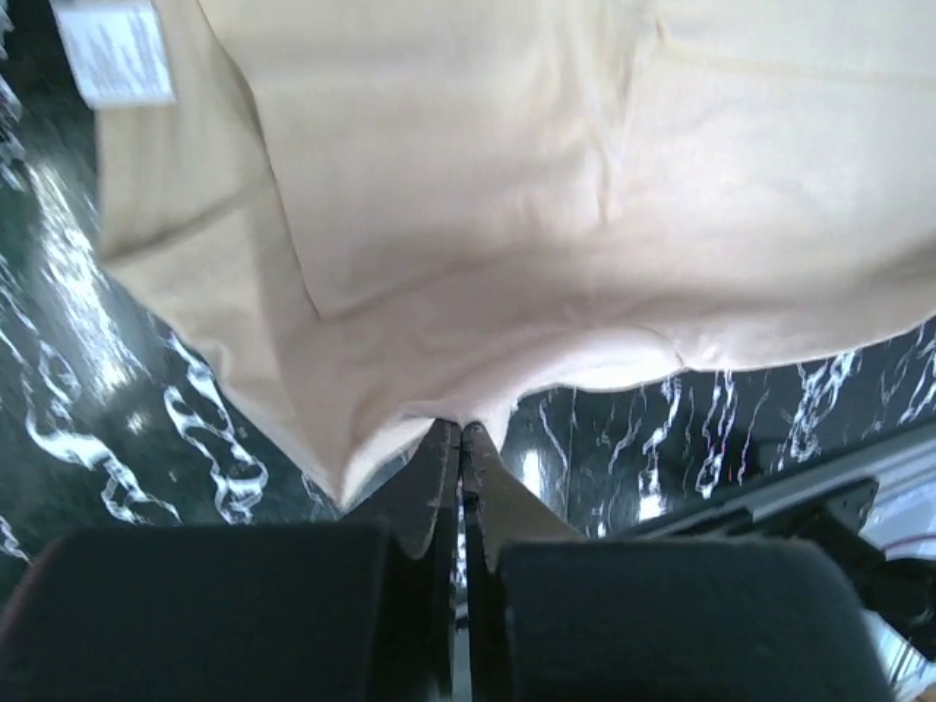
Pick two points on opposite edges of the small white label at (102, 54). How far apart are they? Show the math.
Real size ≈ 3.2 cm
Opposite edges: (69, 62), (162, 42)
Size in pixels = sqrt((162 - 69)^2 + (62 - 42)^2) = 95 px
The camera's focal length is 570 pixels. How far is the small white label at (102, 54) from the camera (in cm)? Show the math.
Distance = focal length * real size / size in pixels = 570 * 3.2 / 95 = 19.2 cm
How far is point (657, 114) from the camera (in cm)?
30.9
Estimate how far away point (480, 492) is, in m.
0.09
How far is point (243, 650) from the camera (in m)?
0.03
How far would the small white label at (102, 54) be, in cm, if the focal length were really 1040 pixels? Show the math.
Distance = focal length * real size / size in pixels = 1040 * 3.2 / 95 = 35.0 cm
